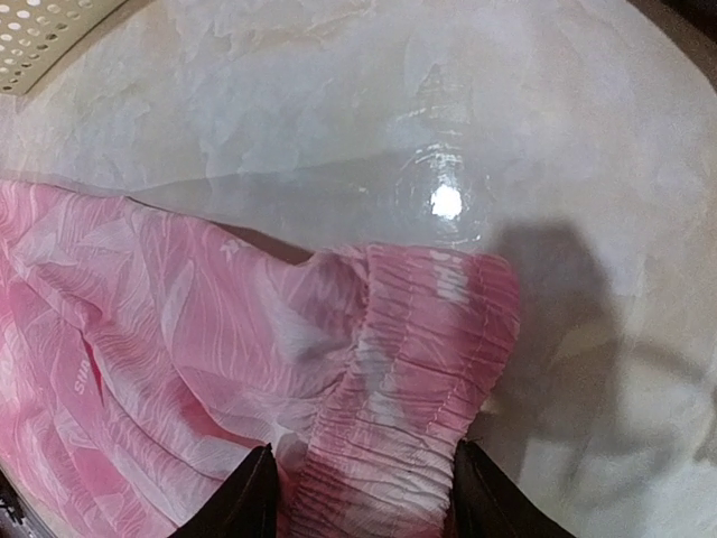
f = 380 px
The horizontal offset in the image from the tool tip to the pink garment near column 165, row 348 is 9 centimeters to the left.
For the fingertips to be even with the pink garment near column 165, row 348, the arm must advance 6 centimeters.
